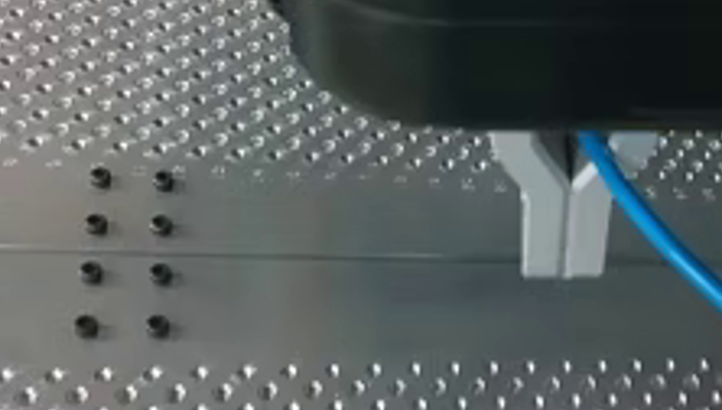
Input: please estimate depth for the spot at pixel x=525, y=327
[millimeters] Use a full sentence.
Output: Along the camera's viewing axis, the spot at pixel x=525, y=327 is 509 millimeters out.
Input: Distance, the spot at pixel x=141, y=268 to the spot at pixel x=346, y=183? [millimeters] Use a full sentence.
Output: The estimated distance from the spot at pixel x=346, y=183 to the spot at pixel x=141, y=268 is 121 millimeters.
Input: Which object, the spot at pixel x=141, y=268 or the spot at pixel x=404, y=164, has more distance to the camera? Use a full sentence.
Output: In this photo, of the spot at pixel x=141, y=268 and the spot at pixel x=404, y=164, the more distant one is the spot at pixel x=404, y=164.
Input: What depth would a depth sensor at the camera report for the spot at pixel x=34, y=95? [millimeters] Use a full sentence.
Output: The depth of the spot at pixel x=34, y=95 is 558 millimeters.
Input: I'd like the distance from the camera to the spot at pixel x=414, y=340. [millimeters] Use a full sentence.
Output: Seen from the camera, the spot at pixel x=414, y=340 lies at a depth of 493 millimeters.
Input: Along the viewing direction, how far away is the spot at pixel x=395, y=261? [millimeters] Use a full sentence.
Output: Measured from the camera, the spot at pixel x=395, y=261 is 524 millimeters away.
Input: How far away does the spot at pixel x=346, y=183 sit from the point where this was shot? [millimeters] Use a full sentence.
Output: The spot at pixel x=346, y=183 appears at a camera distance of 554 millimeters.
